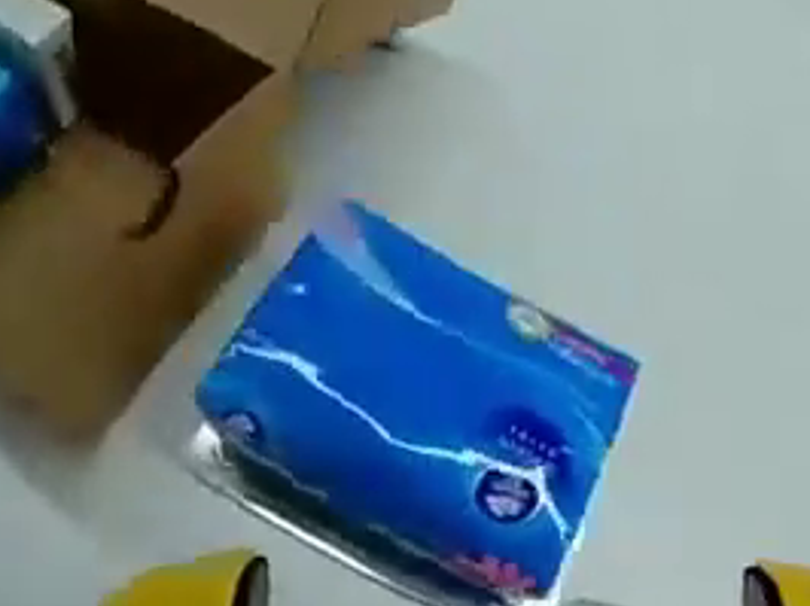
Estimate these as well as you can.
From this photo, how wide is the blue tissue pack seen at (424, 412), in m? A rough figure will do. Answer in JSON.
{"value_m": 0.13}

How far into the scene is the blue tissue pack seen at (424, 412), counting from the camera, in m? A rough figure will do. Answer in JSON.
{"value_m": 0.20}

